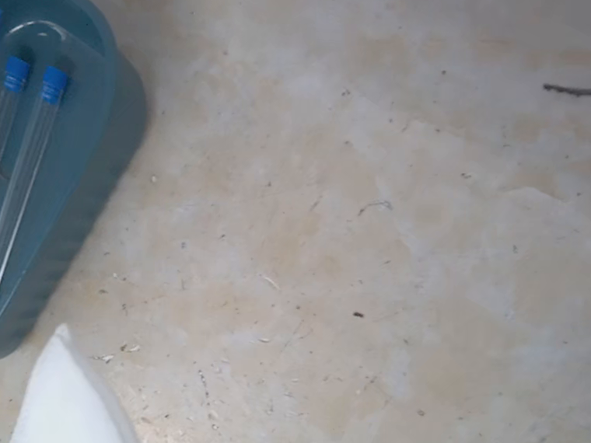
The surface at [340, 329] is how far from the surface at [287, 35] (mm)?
~159 millimeters
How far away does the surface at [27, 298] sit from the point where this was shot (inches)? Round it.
~11 inches
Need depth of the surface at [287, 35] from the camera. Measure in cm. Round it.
~32 centimeters
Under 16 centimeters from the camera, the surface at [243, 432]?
no
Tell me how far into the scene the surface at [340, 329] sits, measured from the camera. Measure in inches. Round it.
~12 inches
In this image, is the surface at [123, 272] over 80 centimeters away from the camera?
no
